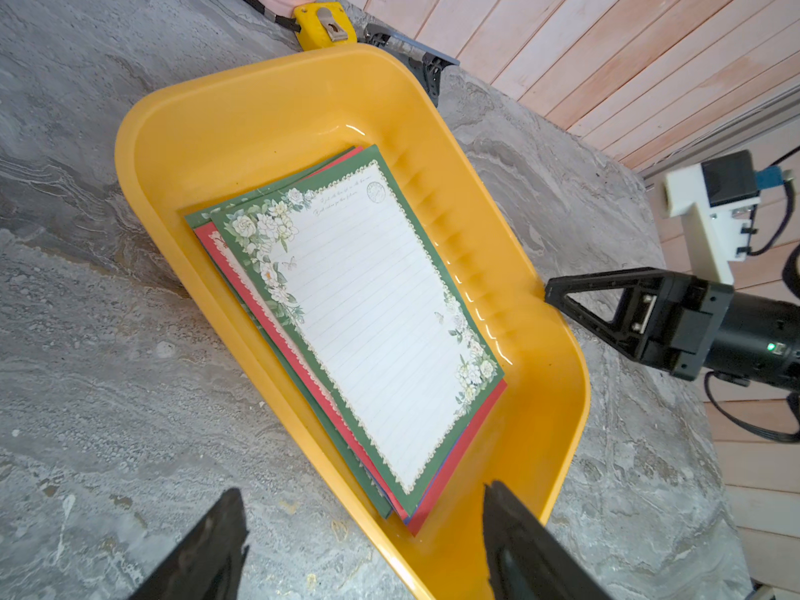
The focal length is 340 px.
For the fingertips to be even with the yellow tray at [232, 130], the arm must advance nineteen centimetres.
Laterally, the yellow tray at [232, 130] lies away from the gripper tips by nine centimetres left.
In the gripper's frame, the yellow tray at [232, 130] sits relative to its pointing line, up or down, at nine centimetres up.
